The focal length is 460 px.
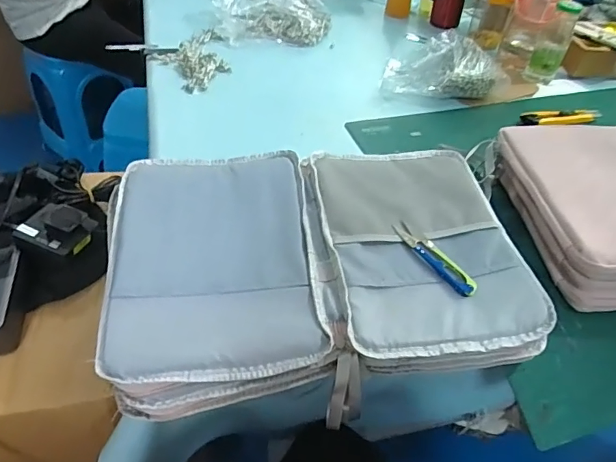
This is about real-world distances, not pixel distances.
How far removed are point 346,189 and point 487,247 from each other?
7.10 inches

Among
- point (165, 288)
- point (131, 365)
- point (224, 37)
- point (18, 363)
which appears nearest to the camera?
point (131, 365)

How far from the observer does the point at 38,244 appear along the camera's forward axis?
0.59 metres

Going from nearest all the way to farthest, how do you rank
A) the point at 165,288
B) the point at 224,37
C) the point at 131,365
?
the point at 131,365
the point at 165,288
the point at 224,37

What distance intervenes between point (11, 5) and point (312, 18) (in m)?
0.99

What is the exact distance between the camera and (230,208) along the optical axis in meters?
0.53

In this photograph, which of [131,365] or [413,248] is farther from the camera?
[413,248]

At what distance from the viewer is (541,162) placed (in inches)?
26.04

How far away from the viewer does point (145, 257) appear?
0.48m

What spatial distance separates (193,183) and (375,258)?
0.756ft

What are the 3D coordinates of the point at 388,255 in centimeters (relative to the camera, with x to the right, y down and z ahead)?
(9.1, 2.7, 52.1)

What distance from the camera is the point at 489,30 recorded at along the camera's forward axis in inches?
45.19

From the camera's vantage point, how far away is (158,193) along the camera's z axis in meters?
0.54

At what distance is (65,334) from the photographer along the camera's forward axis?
1.828 feet

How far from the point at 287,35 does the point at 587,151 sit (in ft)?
2.33

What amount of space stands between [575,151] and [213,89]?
2.116 ft

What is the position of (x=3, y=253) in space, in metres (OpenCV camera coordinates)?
(-0.380, 0.029, 0.576)

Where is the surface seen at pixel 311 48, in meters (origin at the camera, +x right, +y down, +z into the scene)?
(0.008, -0.425, 1.071)

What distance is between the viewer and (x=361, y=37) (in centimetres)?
113.9

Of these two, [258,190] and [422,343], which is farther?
[258,190]

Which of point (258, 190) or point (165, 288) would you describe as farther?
point (258, 190)

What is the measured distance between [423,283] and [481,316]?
0.07m

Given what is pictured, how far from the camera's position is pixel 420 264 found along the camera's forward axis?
51.6 centimetres
